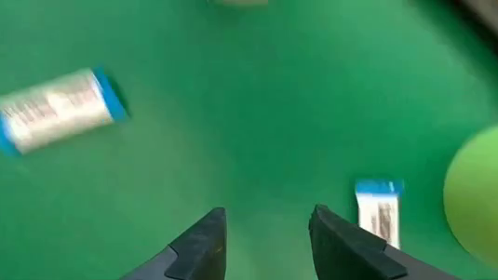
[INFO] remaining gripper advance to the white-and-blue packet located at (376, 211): 0.095 m
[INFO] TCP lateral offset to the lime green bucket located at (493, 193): right 0.145 m
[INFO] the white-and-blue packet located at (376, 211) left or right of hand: right
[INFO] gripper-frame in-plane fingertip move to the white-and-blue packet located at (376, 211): right 0.085 m / down 0.049 m
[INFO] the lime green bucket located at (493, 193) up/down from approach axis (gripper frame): down 0.025 m
